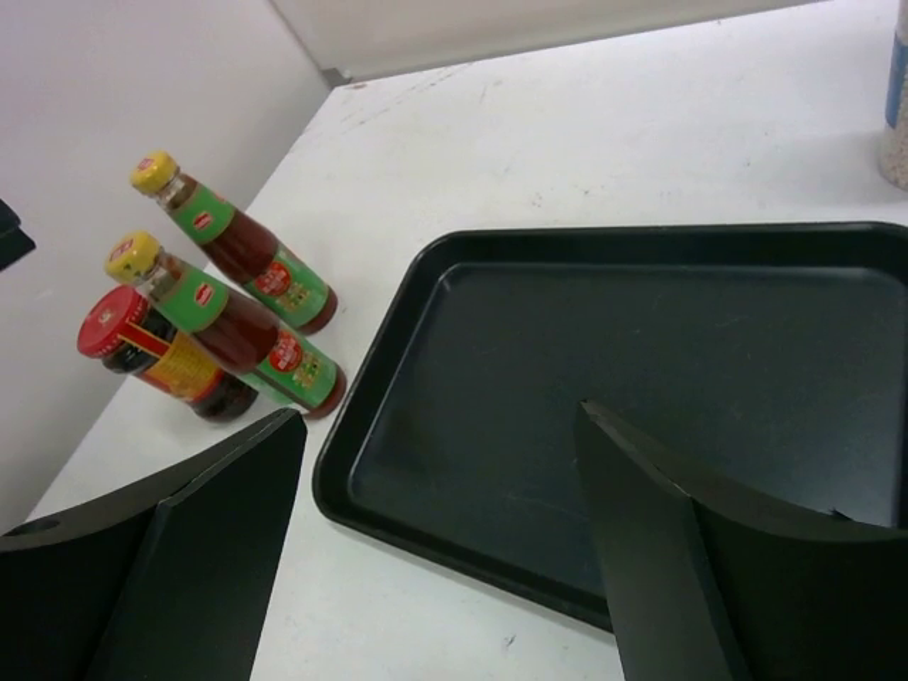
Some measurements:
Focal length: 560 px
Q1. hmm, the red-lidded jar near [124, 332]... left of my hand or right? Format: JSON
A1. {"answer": "left"}

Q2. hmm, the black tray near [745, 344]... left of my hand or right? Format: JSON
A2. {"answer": "right"}

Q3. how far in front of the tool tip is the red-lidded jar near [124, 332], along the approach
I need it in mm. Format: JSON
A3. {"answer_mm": 189}

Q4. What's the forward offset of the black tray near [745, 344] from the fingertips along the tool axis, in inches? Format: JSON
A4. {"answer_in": 4.8}

